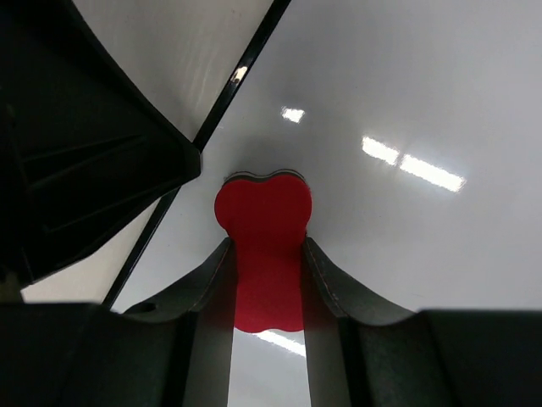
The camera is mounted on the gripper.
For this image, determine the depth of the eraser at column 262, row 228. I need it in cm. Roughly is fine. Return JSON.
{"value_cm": 14}
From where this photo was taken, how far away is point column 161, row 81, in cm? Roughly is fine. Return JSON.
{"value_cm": 14}
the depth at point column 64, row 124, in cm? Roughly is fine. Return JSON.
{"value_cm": 9}
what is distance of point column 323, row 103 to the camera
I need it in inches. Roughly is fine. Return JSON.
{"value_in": 5}
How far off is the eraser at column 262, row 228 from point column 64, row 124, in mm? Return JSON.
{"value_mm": 77}
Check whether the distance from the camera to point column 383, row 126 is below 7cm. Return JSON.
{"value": false}
